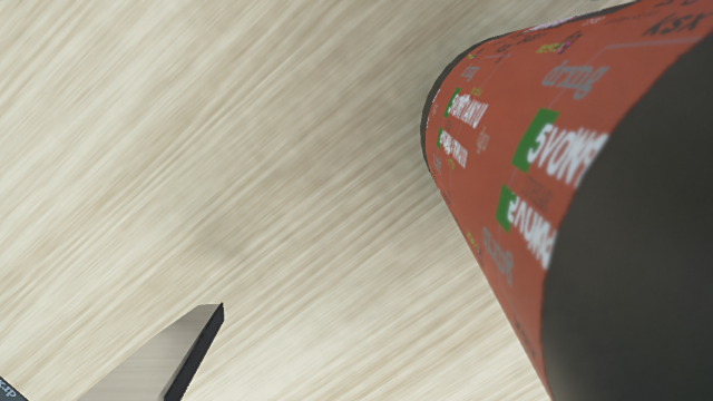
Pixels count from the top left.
1. Quick one: depth of the surface at (106, 20)? Report lengths in centimetres. Digits only.
13
2. What's the z-distance of the surface at (204, 283) from the camera? Report lengths in centimetres. Digits only.
15
3. How far into the scene is the surface at (246, 98), counting from the camera? Report lengths in centimetres. Digits only.
13
